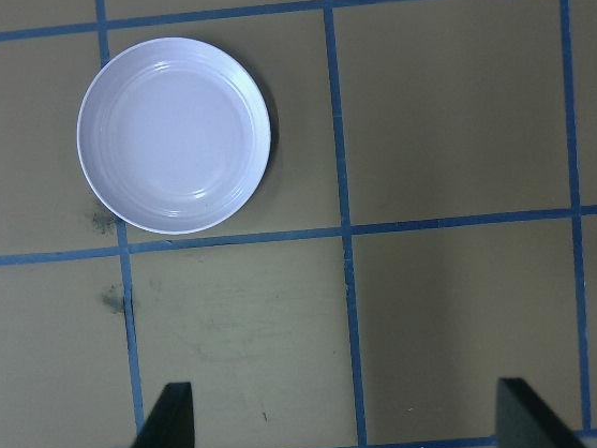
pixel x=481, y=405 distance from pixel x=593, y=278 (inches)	7.0
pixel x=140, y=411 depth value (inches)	21.6
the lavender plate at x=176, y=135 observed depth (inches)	20.6
